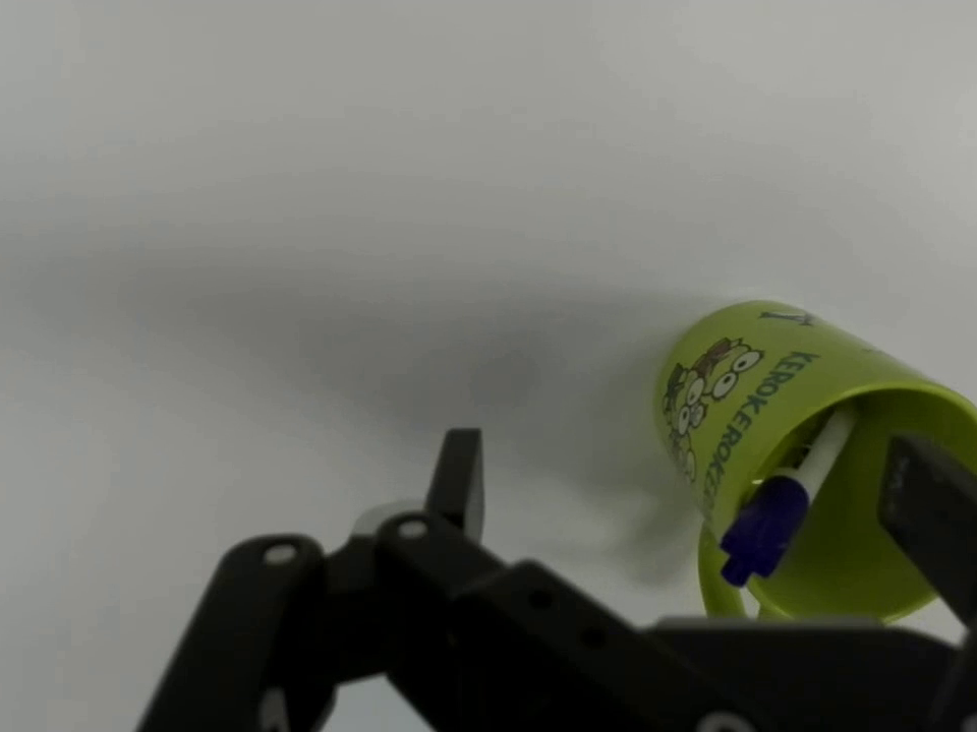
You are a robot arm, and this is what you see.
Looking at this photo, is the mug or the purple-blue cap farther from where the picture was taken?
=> The mug.
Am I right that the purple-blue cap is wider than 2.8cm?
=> Nope.
